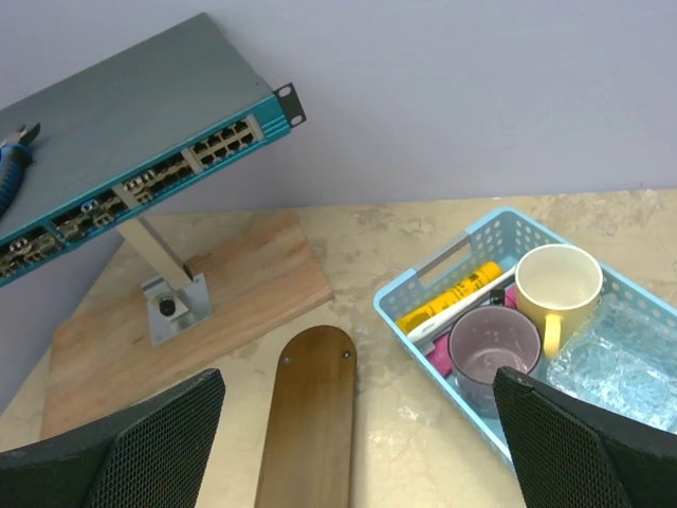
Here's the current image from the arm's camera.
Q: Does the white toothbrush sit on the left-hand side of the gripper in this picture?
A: Nope.
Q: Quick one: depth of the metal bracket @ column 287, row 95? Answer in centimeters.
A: About 42.7 centimeters.
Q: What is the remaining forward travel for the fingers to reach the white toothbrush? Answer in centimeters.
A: About 26.6 centimeters.
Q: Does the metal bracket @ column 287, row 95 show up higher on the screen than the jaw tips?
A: Yep.
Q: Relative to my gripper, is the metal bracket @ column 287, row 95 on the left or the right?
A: Left.
